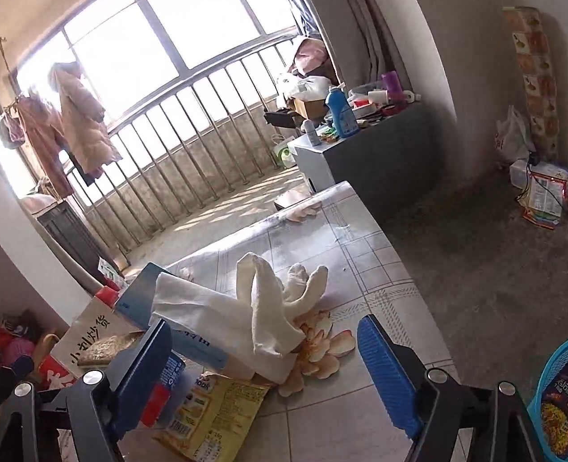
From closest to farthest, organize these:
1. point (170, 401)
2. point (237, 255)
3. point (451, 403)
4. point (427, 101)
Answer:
1. point (451, 403)
2. point (170, 401)
3. point (237, 255)
4. point (427, 101)

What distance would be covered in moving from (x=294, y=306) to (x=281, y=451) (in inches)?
5.83

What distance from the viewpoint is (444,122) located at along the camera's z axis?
1.049 metres

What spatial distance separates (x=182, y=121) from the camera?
2.074 meters

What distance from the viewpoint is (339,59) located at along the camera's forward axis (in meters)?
1.131

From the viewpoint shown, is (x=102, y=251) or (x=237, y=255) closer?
(x=237, y=255)

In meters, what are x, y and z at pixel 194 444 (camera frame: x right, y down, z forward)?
(-0.077, 0.191, 0.182)

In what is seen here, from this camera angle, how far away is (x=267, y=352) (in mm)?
188

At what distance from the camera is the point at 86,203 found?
7.056 feet

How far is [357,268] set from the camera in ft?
1.038

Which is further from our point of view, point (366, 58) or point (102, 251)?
point (102, 251)

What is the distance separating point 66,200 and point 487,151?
102.01 inches

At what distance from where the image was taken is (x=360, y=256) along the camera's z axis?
1.089 feet

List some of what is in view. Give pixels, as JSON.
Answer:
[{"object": "large window", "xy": [176, 35]}, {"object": "bare concrete floor", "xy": [511, 259]}]

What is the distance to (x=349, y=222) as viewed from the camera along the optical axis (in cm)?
39.9

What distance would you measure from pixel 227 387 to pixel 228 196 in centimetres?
218.5

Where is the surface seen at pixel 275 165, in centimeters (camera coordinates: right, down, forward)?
(-7.3, -59.0, 241.4)

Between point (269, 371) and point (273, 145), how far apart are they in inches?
90.29
